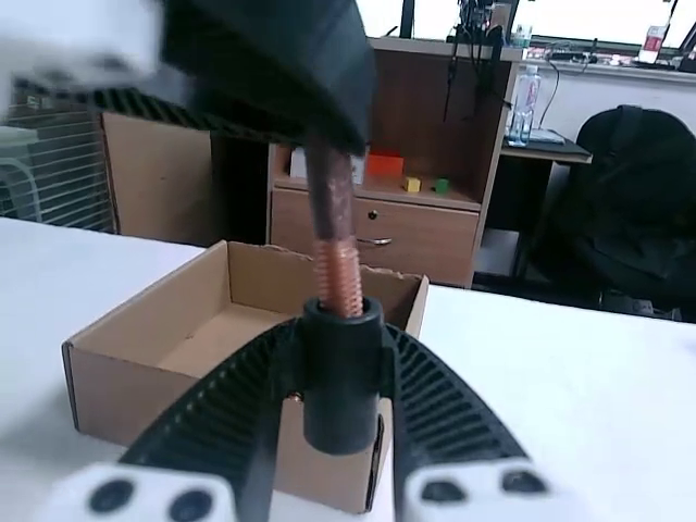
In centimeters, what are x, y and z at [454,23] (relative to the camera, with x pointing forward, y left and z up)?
(92.2, -20.3, 42.9)

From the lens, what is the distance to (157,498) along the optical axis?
7.1cm

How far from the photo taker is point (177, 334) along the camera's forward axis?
29.9cm

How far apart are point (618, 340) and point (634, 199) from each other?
1112 mm

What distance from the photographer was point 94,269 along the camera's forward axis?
39.0cm

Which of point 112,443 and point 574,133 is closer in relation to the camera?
point 112,443

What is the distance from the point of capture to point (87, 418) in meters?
0.233

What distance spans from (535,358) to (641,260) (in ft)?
3.394

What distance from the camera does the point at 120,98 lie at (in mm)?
103

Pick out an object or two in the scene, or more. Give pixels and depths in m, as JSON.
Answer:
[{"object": "black sleeve", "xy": [339, 381], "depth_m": 0.120}]

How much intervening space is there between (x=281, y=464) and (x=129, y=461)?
146mm

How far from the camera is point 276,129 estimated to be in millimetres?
108

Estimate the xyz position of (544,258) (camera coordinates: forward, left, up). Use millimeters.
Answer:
(1419, -573, -13)

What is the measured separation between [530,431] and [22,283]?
1.169 feet

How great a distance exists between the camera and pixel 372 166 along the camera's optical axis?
1.098 metres

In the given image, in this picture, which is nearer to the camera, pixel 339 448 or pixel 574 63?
pixel 339 448

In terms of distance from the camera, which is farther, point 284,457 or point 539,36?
point 539,36

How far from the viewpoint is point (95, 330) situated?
0.235m
